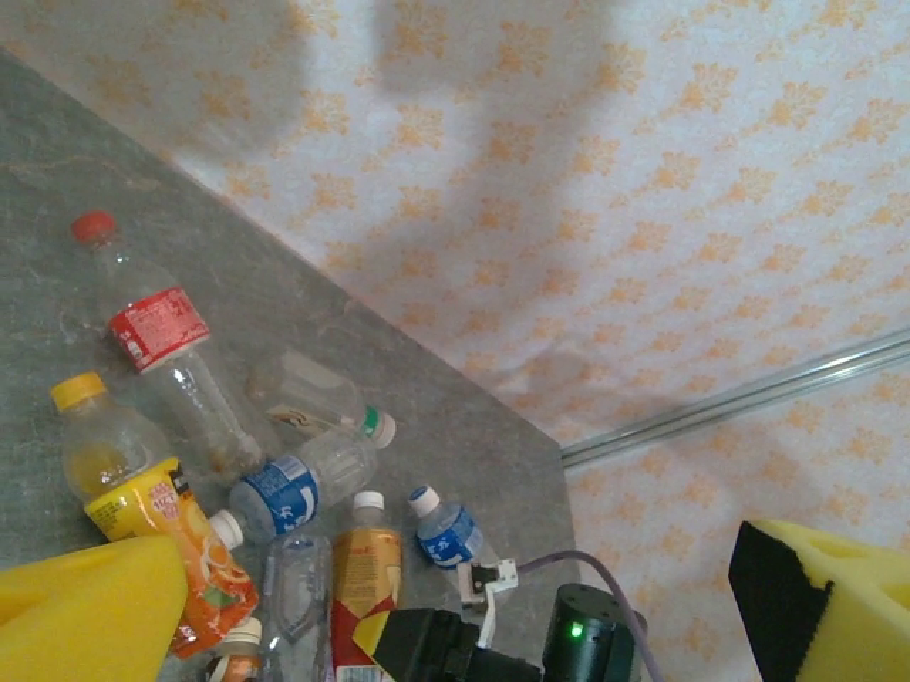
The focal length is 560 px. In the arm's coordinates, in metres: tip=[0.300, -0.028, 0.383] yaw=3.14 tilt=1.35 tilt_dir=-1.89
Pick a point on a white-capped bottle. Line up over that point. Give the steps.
White-capped bottle: at (299, 391)
Going straight down, the gripper lands: left of the image
Offset right in the image ~ 0.173 m
Offset up in the image ~ 0.275 m
Image right, in the arm's axes = (cos(yaw), sin(yaw)) = (cos(3.14), sin(3.14)) = (-1.000, 0.002)
Image up, in the arm's axes = (-sin(yaw), cos(yaw)) = (-0.002, -1.000)
Move = offset right * image right + offset up * image up = 0.173 * (-1.000, 0.002) + 0.275 * (-0.002, -1.000) = (-0.174, -0.275) m
New position = tip + move = (0.300, -0.028) + (-0.174, -0.275) = (0.126, -0.303) m
Length of the move = sqrt((-0.174)**2 + (-0.275)**2) = 0.325 m
Lined up to begin with (within 0.02 m)? 0.325 >= 0.02, so no
